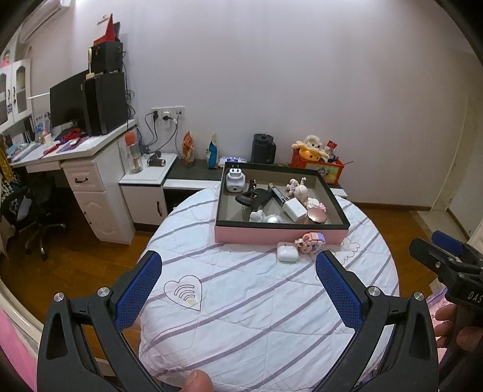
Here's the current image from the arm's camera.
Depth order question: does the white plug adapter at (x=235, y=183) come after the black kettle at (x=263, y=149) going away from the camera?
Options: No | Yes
No

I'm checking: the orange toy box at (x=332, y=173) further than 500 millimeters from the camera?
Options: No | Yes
Yes

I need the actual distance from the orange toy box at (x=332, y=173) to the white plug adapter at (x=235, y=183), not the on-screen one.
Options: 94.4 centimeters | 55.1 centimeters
94.4 centimeters

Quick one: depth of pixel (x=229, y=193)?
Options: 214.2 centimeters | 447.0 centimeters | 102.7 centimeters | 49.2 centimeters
49.2 centimeters

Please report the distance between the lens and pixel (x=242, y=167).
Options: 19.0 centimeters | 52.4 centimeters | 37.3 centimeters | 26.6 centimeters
52.4 centimeters

